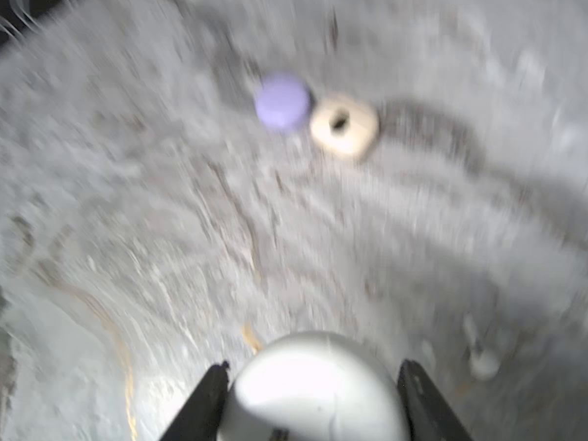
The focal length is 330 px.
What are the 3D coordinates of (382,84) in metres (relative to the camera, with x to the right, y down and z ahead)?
(0.083, -0.120, 0.295)

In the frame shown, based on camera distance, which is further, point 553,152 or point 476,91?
point 476,91

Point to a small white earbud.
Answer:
(481, 361)

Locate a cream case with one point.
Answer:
[345,126]

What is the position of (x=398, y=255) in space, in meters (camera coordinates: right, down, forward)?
(0.078, 0.024, 0.243)

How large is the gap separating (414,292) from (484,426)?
81 millimetres

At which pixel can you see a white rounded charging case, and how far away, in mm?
(312,414), 81 mm

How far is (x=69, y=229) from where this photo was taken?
29.4cm

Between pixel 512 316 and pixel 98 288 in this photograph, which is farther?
pixel 98 288

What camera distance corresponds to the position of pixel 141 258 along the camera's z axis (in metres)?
0.27

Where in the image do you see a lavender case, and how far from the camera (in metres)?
(283, 102), 0.280 metres

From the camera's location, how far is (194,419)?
76 millimetres

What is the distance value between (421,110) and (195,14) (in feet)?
0.88

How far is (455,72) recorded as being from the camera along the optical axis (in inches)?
11.29

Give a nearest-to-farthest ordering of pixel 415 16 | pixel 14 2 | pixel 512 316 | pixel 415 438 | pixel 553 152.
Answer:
pixel 415 438, pixel 512 316, pixel 553 152, pixel 415 16, pixel 14 2

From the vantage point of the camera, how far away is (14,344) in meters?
0.27

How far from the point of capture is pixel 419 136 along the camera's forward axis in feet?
0.89

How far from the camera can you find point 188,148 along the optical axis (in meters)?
0.30

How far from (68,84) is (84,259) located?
0.19m

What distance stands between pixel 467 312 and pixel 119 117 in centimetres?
34.5

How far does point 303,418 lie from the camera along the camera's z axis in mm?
80
